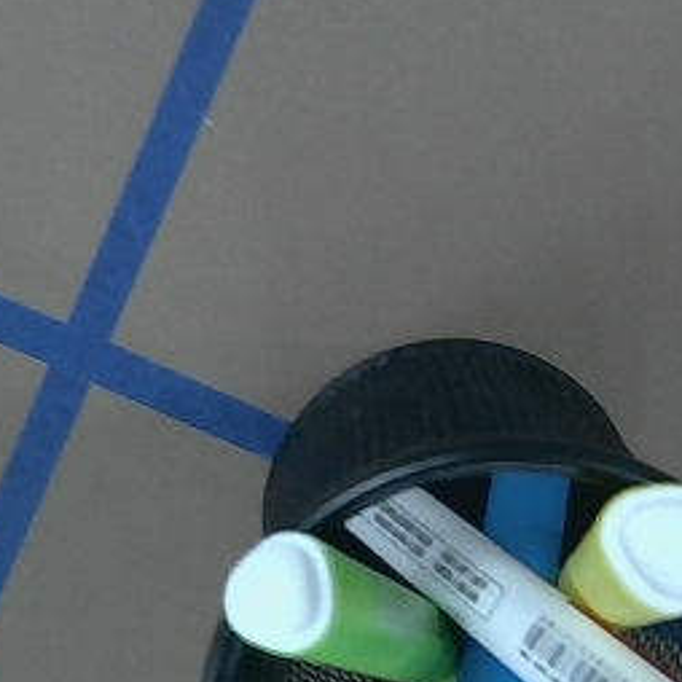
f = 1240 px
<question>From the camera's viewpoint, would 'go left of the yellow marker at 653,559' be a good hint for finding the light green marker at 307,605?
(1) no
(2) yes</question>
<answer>2</answer>
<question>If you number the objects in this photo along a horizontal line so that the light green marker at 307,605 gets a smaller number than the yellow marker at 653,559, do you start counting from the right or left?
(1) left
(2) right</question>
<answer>1</answer>
